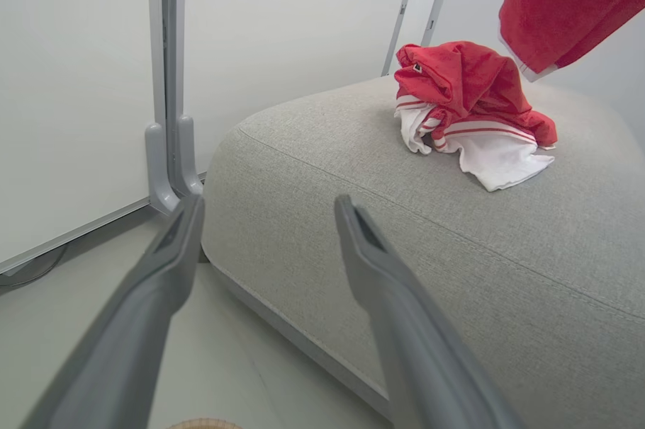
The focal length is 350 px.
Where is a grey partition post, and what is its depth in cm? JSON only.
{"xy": [168, 78], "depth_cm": 66.9}
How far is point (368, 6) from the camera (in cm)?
112.3
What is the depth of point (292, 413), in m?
0.480
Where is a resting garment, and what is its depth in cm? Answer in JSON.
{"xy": [464, 91], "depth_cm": 38.1}
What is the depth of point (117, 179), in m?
0.661
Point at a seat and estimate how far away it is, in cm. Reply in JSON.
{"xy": [464, 255], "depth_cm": 30.8}
